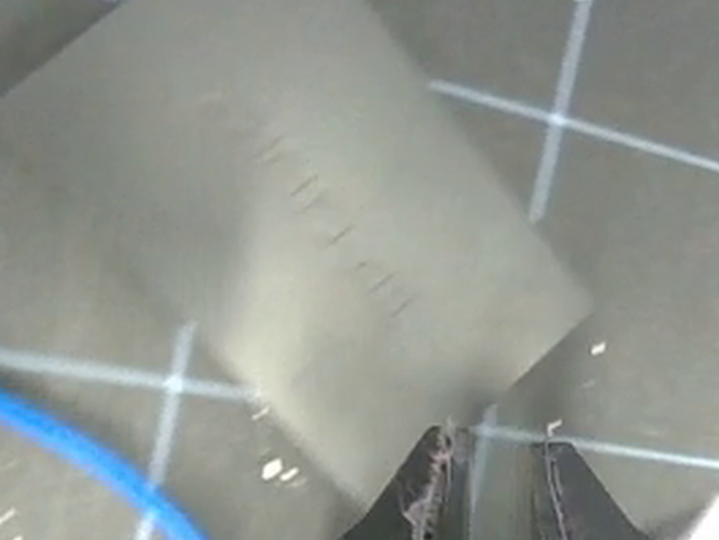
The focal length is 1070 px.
- How far does the surface at (527, 107) lie from the point of view of this shot?
A) 51 centimetres
B) 35 centimetres
- B
- Roughly how far is the surface at (383, 318) from the surface at (527, 107) in the actual scene?
A) 17 centimetres
B) 56 centimetres
C) 9 centimetres
D) 31 centimetres
- C
- Say how far the surface at (177, 12) is from the surface at (652, 302).
A) 68 centimetres
B) 36 centimetres
C) 19 centimetres
- C
